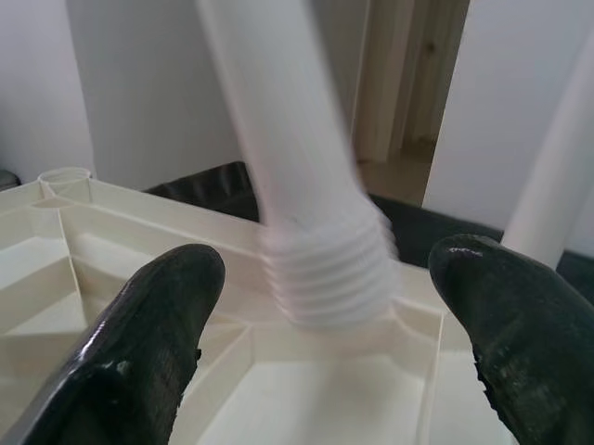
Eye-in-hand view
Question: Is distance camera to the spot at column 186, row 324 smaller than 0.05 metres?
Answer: no

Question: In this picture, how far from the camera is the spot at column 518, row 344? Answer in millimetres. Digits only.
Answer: 66

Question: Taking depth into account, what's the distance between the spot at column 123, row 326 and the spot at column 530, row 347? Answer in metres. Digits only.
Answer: 0.07

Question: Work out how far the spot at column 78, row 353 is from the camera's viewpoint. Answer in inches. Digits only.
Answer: 2

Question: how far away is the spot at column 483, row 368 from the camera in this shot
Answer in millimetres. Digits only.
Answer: 78

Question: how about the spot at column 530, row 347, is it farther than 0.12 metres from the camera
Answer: no

